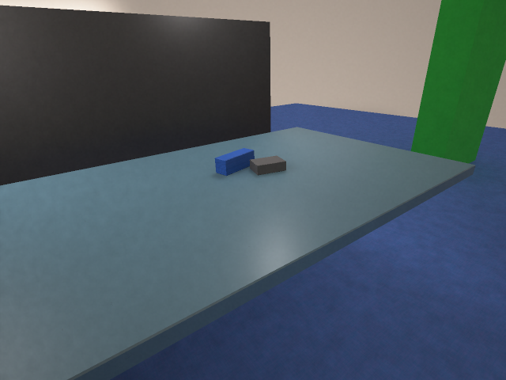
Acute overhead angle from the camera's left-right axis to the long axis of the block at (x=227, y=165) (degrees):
50
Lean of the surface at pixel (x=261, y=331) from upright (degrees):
90
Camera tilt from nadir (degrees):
66
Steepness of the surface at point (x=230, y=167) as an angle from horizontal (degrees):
90
